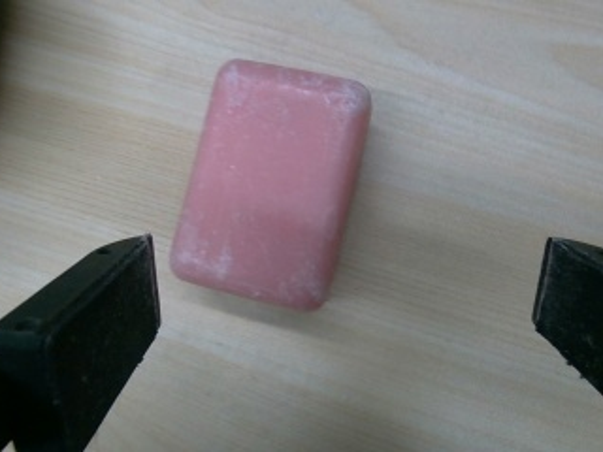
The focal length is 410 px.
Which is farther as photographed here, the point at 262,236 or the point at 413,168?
the point at 413,168

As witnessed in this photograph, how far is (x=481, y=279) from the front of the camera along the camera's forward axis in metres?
0.148

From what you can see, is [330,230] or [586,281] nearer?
[586,281]

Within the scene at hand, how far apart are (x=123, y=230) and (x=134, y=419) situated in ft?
0.246

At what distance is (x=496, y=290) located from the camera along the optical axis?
0.482 ft

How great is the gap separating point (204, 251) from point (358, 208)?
60 mm

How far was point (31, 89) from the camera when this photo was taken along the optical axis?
0.585 ft

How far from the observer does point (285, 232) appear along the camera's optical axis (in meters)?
0.129

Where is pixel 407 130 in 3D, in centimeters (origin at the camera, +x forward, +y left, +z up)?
(15.5, -4.1, 3.6)

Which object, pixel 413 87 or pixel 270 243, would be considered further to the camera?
pixel 413 87

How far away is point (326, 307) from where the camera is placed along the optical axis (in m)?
0.155

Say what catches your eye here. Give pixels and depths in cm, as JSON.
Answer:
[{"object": "pink soap", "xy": [274, 185], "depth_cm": 13.0}]

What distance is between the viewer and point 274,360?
156mm

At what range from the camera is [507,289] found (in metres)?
0.146

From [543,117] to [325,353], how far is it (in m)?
0.119

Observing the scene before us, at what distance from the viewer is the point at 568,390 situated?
14.2 centimetres

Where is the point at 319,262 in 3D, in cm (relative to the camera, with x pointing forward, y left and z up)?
(12.8, -0.6, -1.1)

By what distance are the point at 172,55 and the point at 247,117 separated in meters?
0.063
